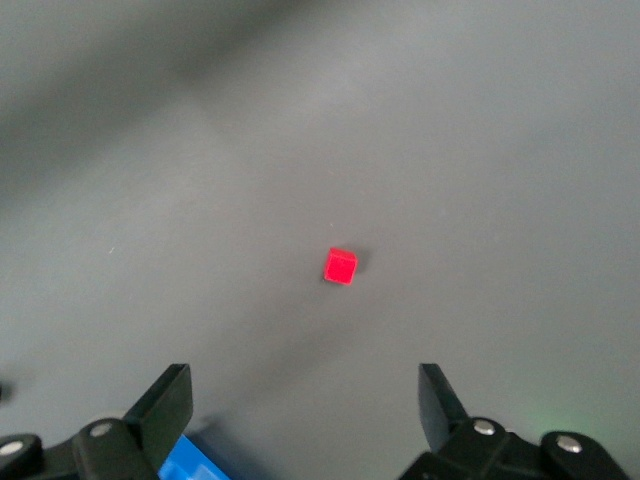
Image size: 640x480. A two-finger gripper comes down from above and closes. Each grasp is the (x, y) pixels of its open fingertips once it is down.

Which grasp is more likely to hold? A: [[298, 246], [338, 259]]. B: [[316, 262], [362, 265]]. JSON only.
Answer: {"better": "B", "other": "finger_hits_object"}

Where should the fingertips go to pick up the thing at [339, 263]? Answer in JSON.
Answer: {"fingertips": [[318, 259], [359, 269]]}

